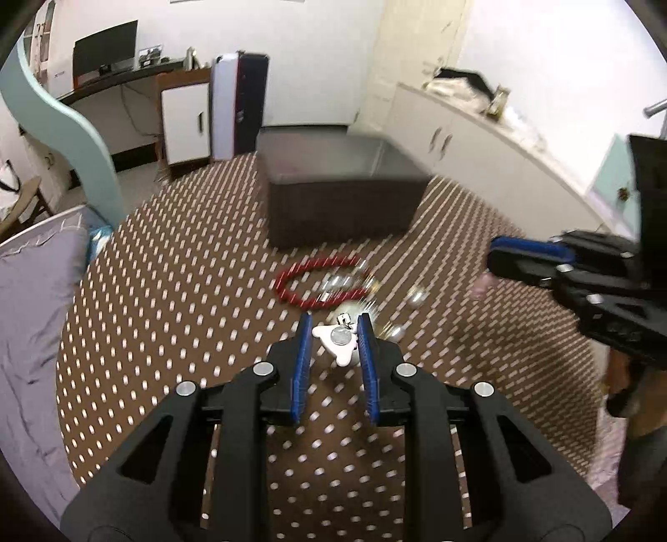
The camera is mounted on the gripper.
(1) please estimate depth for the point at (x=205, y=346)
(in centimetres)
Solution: 14.0 centimetres.
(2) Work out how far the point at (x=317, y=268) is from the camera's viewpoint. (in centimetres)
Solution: 20.2 centimetres.
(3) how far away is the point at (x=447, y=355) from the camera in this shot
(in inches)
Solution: 6.6 inches.
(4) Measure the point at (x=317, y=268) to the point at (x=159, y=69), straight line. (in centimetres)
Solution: 150.0 centimetres.
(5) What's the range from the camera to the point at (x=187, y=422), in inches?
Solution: 2.0 inches.
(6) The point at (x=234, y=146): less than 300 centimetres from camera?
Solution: Yes.
